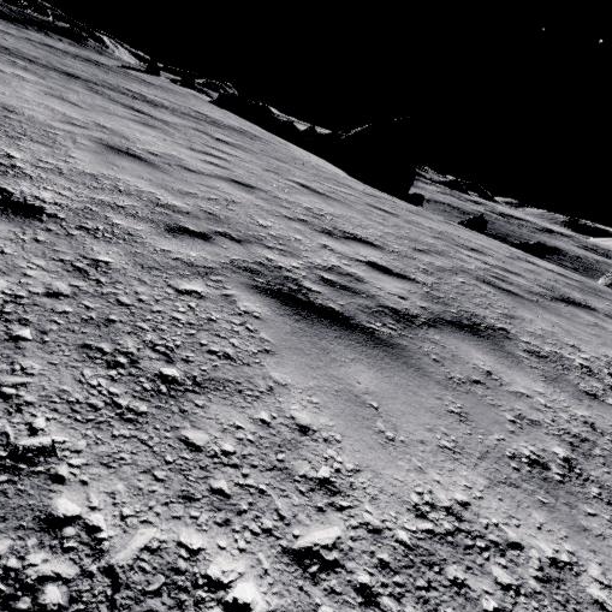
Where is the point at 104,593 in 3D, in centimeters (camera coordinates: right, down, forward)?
(-49, 69, 95)

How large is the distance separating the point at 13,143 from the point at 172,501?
4.28 m

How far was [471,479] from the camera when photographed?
1.88 meters

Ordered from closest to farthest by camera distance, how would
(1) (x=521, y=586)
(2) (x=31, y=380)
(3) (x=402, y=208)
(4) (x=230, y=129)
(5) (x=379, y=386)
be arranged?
(2) (x=31, y=380) < (1) (x=521, y=586) < (5) (x=379, y=386) < (3) (x=402, y=208) < (4) (x=230, y=129)

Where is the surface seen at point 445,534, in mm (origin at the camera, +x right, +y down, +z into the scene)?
(509, 839, 1540)

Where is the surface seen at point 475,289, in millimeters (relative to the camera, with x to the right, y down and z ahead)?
(2208, -243, 5254)

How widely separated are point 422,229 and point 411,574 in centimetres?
799

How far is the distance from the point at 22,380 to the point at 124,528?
0.68 m

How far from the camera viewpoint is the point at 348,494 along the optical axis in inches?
59.6

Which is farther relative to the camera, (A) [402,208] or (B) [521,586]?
(A) [402,208]

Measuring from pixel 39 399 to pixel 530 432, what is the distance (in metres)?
2.59

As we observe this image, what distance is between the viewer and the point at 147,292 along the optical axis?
2181 mm

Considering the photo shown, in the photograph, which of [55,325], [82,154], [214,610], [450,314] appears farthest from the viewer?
[82,154]

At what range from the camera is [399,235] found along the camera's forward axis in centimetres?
691

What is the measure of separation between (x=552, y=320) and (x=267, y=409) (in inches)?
188

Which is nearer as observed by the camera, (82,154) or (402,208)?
(82,154)

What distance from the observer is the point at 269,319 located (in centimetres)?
247

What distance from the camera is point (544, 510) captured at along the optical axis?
74.4 inches

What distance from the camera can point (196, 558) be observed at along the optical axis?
110 centimetres

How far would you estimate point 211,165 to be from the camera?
21.7ft

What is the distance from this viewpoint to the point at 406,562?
1372 millimetres

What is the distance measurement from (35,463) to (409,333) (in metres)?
2.59

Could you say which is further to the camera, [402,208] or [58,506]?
[402,208]
